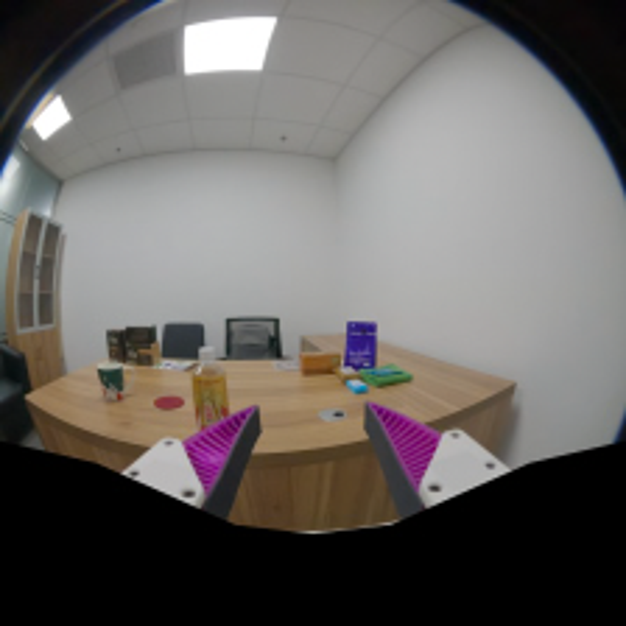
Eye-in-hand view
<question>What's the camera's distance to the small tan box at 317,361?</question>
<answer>88.9 cm</answer>
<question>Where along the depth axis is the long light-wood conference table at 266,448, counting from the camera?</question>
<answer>39.2 cm</answer>
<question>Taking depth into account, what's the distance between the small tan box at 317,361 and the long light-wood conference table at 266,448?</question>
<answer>51.0 cm</answer>
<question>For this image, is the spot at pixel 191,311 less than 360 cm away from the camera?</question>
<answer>yes</answer>
